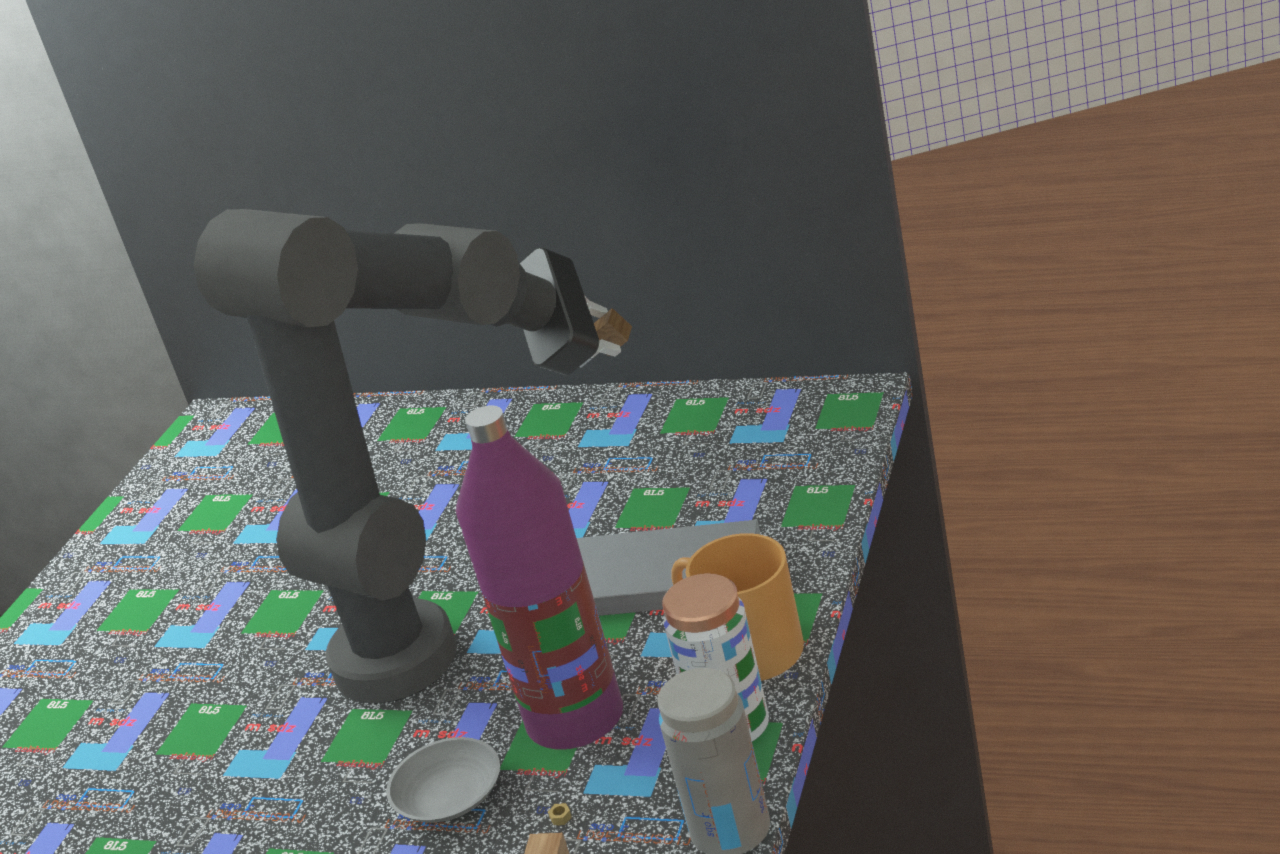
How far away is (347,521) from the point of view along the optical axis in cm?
152.1

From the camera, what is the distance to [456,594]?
5.639 ft

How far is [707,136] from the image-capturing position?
1.804 meters

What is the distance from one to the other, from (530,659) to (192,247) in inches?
34.21

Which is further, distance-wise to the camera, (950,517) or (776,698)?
(950,517)

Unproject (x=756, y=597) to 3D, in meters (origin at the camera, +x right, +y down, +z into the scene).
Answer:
(0.098, 0.143, 1.468)

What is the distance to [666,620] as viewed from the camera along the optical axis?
1.407 m

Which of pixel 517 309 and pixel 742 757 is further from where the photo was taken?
pixel 517 309

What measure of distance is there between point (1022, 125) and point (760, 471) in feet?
9.697

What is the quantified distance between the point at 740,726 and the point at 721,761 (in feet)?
0.096

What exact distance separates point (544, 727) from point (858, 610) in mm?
706

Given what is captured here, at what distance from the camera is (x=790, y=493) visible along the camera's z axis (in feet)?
5.725

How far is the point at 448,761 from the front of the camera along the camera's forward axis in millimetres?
1496

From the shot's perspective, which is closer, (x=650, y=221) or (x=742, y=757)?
(x=742, y=757)

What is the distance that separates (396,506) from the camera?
1.540 m

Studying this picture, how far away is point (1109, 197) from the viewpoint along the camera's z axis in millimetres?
4054

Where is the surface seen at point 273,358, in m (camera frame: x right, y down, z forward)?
(-0.305, -0.057, 1.454)
